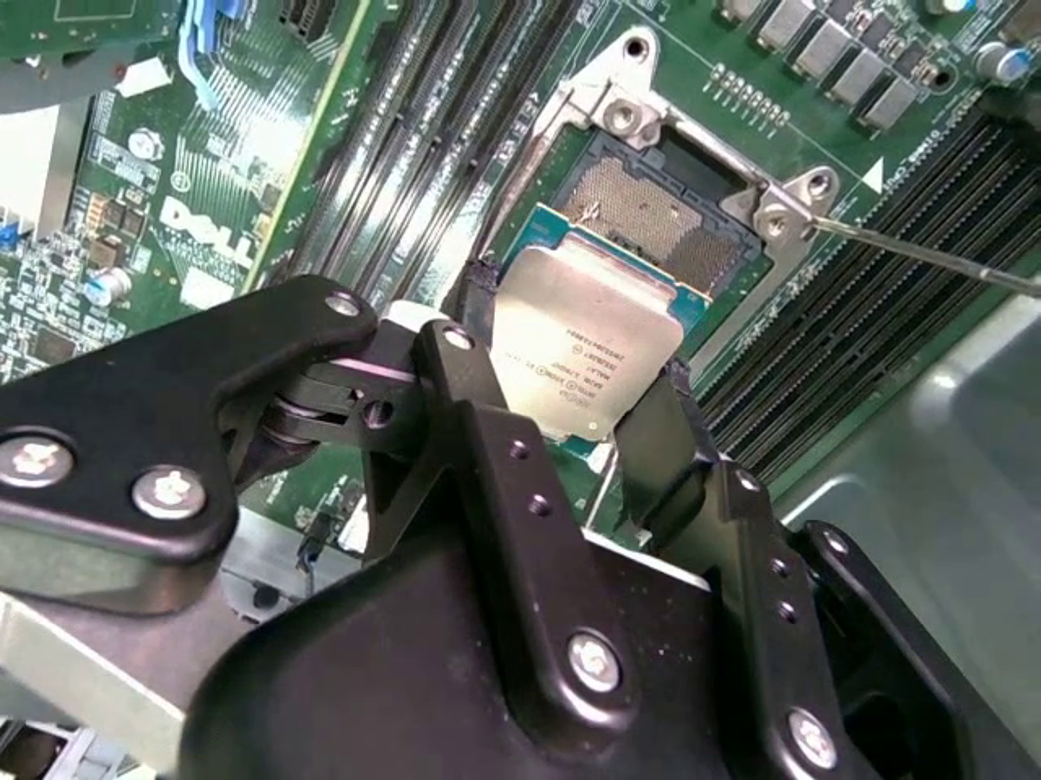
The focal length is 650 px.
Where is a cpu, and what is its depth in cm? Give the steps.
Pixel: (596, 324)
Endpoints: (494, 290), (653, 379)
Size in pixels = sqrt((653 - 494)**2 + (379 - 290)**2) = 182 px
Physical size ~ 4.2 cm
Distance = focal length * physical size / size in pixels = 650 * 4.2 / 182 = 15.0 cm
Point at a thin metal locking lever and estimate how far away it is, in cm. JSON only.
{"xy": [929, 259], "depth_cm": 12.1}
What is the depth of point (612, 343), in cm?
14.6
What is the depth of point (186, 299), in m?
0.186
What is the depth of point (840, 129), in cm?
15.1
